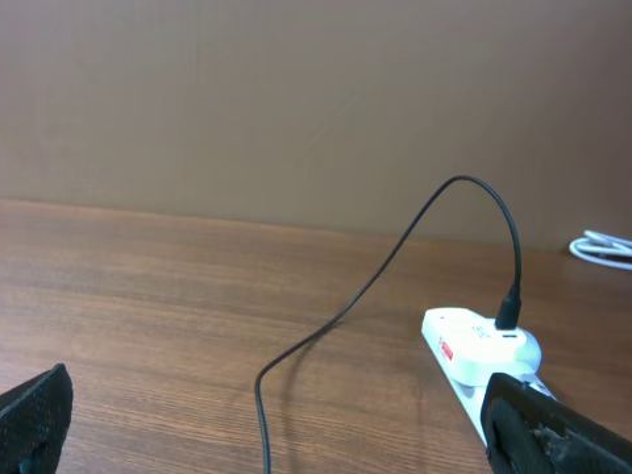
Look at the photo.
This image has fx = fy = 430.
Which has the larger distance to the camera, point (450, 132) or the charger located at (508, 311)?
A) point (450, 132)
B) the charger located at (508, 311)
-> A)
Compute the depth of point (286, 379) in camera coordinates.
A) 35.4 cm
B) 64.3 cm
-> A)
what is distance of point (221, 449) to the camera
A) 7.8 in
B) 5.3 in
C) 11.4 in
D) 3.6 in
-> C)
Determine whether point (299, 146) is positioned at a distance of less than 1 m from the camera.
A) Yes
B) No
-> A)
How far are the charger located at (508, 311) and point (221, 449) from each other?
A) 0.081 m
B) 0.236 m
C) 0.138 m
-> B)
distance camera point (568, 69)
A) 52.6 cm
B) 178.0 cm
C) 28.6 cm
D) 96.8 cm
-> A)
